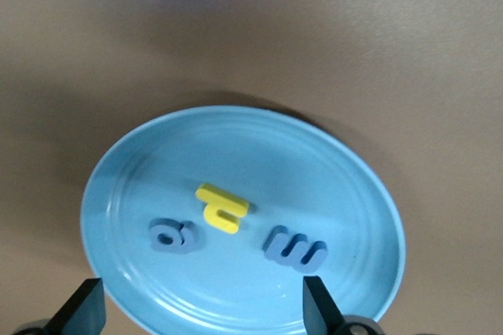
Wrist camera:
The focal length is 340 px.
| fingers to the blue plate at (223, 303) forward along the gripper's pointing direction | 7.9 cm. |
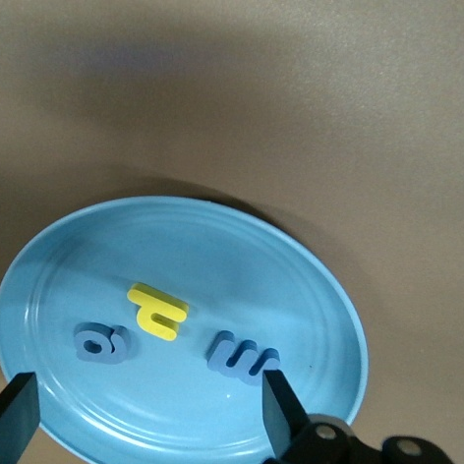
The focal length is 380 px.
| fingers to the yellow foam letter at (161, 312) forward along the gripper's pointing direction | 3.9 cm. |
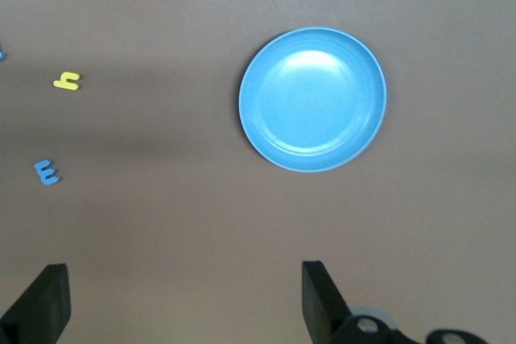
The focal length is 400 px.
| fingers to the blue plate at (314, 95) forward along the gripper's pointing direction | 38.8 cm. |
